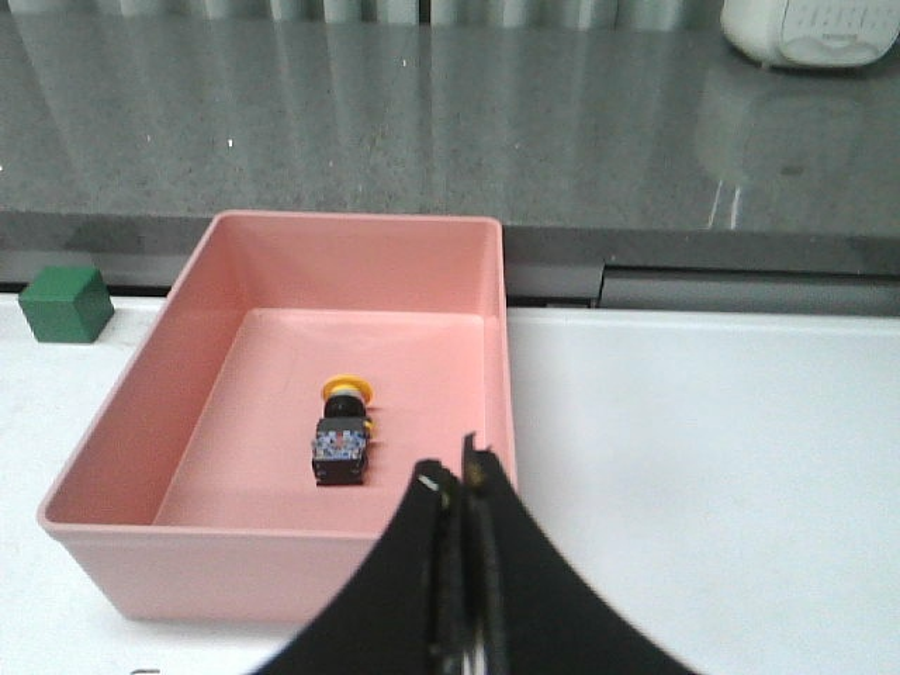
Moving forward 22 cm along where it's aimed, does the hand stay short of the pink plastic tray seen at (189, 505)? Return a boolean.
True
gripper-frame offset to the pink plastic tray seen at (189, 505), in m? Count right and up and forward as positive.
(-0.175, -0.205, 0.289)
